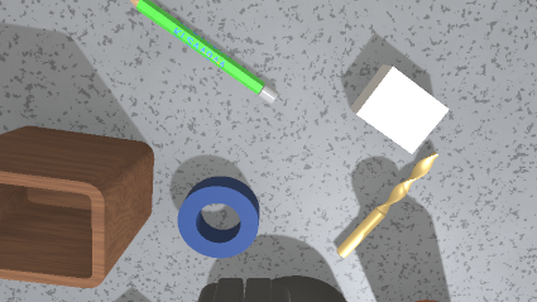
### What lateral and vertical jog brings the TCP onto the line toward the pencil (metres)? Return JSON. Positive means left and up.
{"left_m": 0.036, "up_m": 0.079}

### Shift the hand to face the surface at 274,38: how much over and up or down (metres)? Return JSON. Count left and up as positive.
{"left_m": -0.010, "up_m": 0.084}

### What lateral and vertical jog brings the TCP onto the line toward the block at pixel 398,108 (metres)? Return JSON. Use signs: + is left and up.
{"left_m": -0.089, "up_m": 0.041}

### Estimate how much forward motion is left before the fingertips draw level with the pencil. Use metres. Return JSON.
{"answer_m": 0.134}

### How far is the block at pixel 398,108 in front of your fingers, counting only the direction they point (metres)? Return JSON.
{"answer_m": 0.121}

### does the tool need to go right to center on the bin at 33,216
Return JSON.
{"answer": false}

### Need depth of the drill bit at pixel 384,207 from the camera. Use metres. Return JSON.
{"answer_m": 0.258}

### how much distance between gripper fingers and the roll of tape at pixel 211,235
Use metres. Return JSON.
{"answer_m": 0.149}

